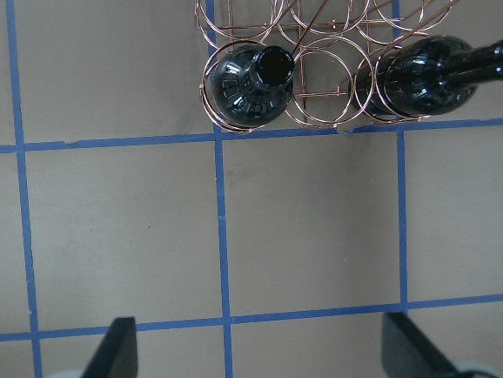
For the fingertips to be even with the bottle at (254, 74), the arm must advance 0.11 meters.
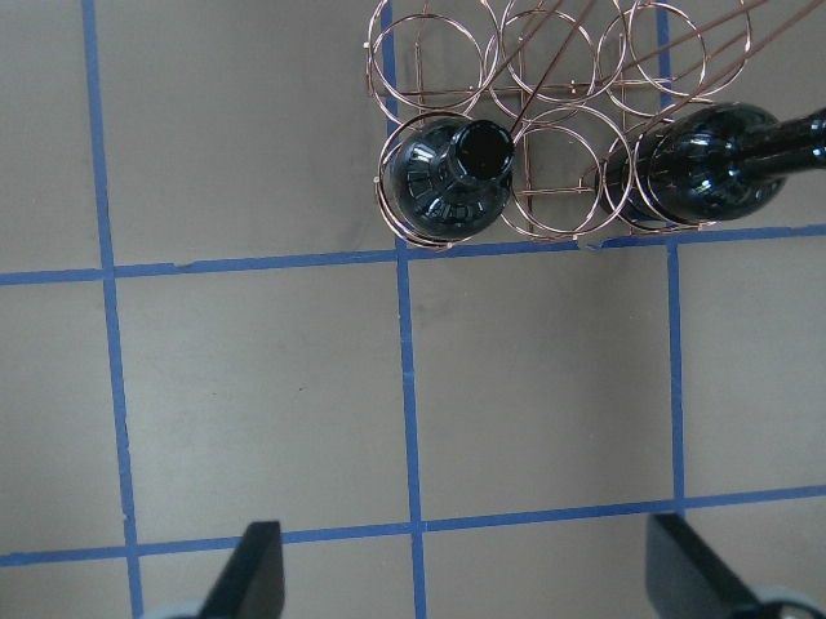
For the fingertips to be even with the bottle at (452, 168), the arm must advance 0.11 meters.
